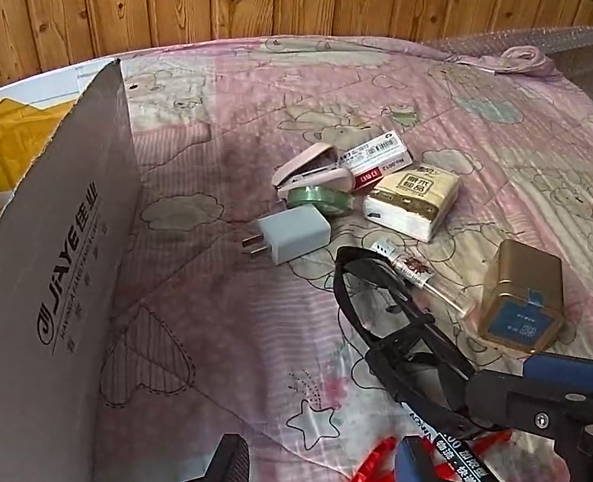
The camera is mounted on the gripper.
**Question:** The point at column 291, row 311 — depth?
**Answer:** 255 mm.

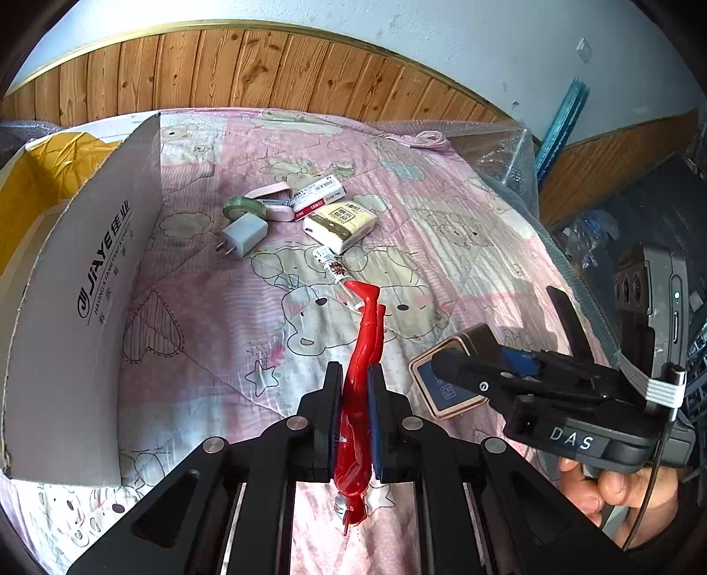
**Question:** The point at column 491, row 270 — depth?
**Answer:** 397 mm.

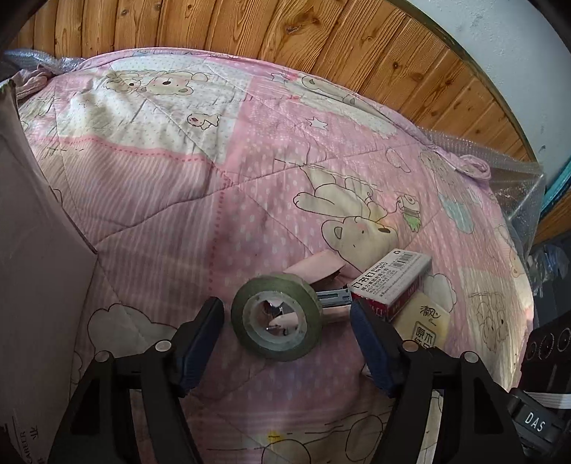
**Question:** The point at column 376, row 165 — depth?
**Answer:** 257 mm.

